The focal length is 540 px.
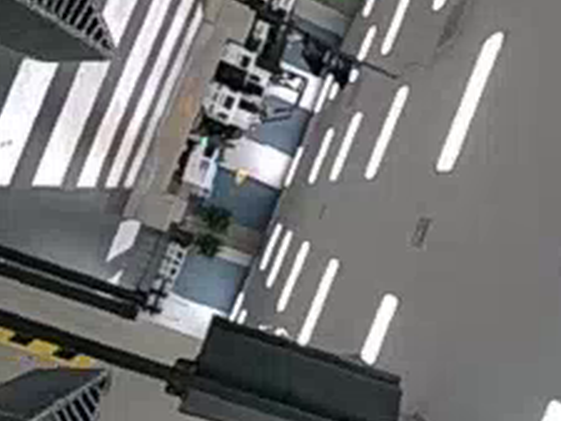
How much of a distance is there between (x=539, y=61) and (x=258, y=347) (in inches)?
113.06

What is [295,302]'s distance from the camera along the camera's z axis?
298.39 inches

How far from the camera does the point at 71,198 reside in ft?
12.891

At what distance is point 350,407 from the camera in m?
1.767

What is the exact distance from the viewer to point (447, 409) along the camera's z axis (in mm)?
2990

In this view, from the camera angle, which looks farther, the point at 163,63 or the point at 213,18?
the point at 213,18

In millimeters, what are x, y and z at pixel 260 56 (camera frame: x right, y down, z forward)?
(-304, -2474, 8673)

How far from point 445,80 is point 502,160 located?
1.964 m

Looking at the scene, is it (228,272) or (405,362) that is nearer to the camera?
(405,362)

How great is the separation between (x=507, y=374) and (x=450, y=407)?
0.503 m

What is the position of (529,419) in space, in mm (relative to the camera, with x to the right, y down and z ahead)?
(1117, 940, 2337)

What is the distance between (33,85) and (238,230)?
9360mm

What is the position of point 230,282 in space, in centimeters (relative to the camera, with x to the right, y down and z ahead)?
(-106.9, 158.8, 1190.6)

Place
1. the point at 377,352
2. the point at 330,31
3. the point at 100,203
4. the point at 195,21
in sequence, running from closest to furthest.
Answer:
the point at 377,352
the point at 100,203
the point at 195,21
the point at 330,31

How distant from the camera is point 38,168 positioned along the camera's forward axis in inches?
121.67

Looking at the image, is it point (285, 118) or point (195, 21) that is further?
point (285, 118)

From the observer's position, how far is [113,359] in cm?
164.9

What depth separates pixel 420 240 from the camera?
4.293 metres

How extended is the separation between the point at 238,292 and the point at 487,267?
9144 mm

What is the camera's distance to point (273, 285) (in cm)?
966.8

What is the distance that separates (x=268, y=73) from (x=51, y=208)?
18.991ft

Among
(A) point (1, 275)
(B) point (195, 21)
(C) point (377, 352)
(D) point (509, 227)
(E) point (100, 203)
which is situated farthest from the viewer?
(B) point (195, 21)

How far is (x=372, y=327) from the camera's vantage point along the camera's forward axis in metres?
4.542
